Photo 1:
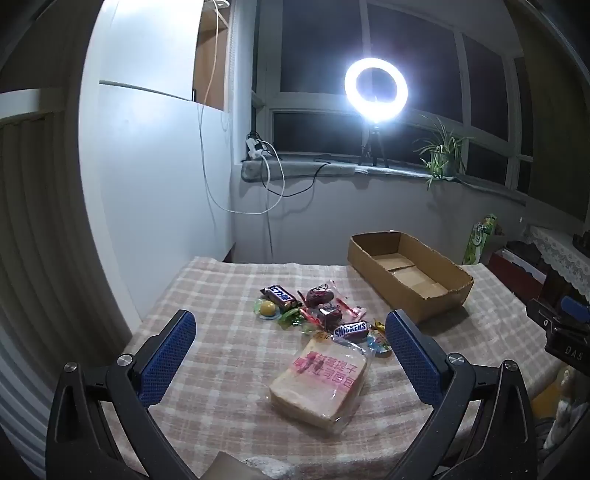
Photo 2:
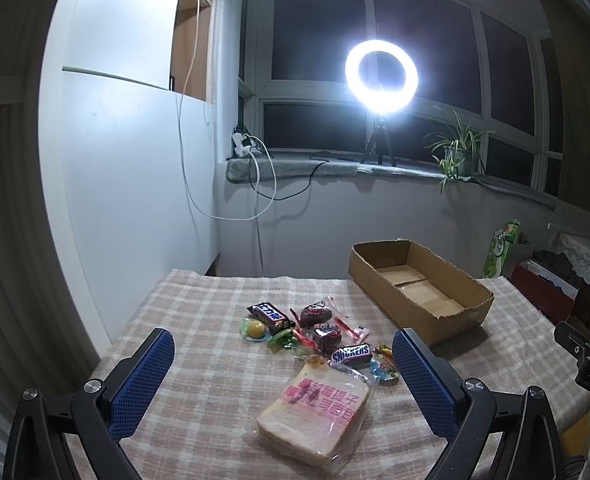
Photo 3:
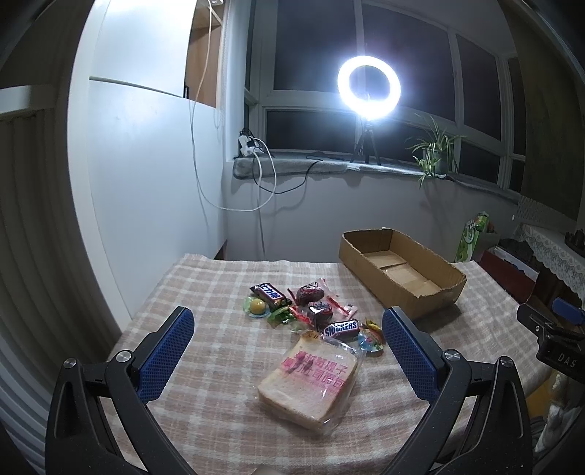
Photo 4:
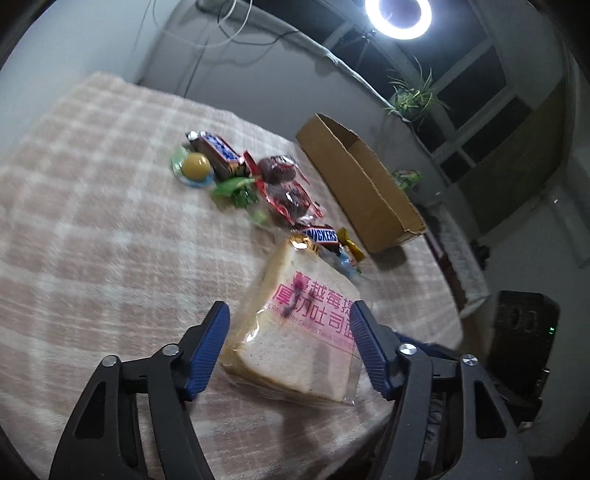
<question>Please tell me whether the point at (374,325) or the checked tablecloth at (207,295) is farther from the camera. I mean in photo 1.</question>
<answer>Looks like the checked tablecloth at (207,295).</answer>
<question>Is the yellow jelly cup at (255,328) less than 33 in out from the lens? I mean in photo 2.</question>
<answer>Yep.</answer>
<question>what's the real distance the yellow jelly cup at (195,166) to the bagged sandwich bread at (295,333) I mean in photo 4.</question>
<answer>I get 6.0 in.</answer>
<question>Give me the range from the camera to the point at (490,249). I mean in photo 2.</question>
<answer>About 33.9 in.</answer>
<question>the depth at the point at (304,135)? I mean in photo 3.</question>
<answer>55.4 in.</answer>
